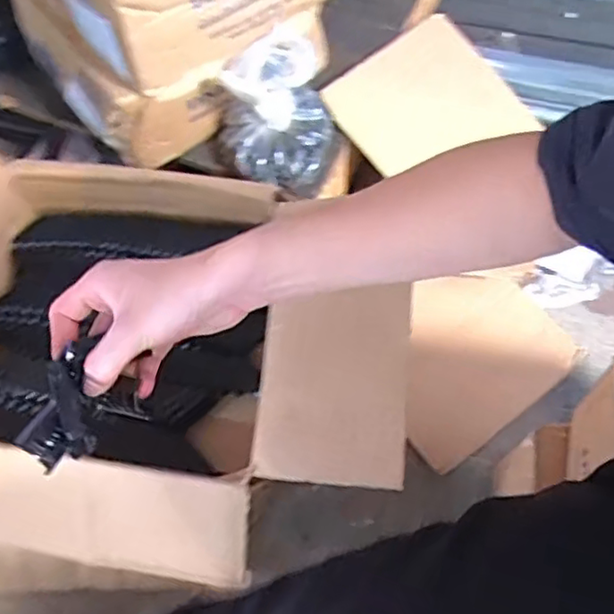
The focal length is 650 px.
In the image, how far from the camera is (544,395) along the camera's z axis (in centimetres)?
83.1

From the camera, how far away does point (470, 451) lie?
0.802m

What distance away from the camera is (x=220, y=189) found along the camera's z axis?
67.5 cm

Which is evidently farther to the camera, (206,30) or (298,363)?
(206,30)

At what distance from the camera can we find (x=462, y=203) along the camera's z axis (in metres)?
0.389

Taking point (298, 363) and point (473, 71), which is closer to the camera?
point (298, 363)

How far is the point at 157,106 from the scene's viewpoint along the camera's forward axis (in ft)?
2.561

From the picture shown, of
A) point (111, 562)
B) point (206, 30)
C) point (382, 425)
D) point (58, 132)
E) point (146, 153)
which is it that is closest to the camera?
point (382, 425)

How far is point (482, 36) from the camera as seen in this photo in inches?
44.09

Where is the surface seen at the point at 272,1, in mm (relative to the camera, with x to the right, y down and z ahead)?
(-41, -357, 743)

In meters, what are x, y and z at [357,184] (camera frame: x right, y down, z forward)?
(0.067, -0.164, 0.863)

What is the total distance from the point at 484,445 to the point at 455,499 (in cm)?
7.5

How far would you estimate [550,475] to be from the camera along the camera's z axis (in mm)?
668

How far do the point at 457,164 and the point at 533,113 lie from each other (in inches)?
28.22

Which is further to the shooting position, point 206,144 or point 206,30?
point 206,144

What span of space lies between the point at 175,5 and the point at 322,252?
431mm

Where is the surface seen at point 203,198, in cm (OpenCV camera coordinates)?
(-11.2, -11.7, 69.4)

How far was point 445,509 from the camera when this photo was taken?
777mm

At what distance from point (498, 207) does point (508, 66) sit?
791mm

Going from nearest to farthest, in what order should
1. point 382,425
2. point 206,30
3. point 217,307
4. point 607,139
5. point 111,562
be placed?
point 607,139
point 217,307
point 382,425
point 111,562
point 206,30

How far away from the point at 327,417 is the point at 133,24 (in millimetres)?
444

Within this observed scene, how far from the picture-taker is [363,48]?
3.139 ft

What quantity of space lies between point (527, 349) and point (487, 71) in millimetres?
468
